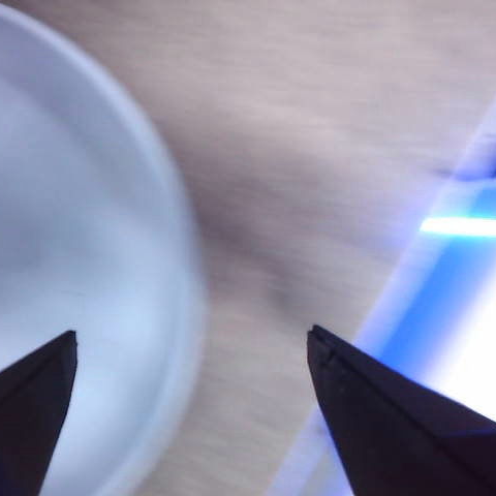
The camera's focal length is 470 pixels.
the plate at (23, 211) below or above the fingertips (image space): above
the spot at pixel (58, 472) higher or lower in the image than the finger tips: lower
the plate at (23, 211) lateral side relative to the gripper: left
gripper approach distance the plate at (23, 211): 2.3 inches
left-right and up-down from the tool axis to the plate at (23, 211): left 2.4 inches, up 1.0 inches
